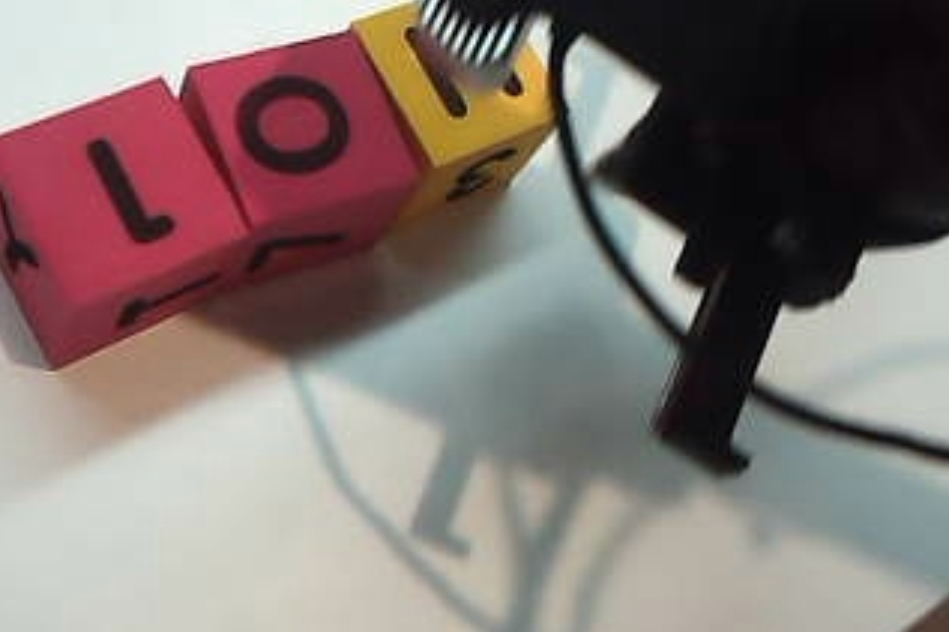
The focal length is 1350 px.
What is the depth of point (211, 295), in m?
0.38
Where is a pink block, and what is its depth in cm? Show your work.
Position in the image: (300, 130)
Endpoints: (226, 176), (397, 113)
Apparent size = sqrt((397 - 226)^2 + (176 - 113)^2) = 182 px
Real size: about 4.9 cm
Depth = focal length * real size / apparent size = 1350 * 4.9 / 182 = 36.3 cm
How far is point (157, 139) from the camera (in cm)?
33.3
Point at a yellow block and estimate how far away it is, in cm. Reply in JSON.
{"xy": [474, 145], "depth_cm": 36.1}
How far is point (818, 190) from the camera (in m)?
0.28
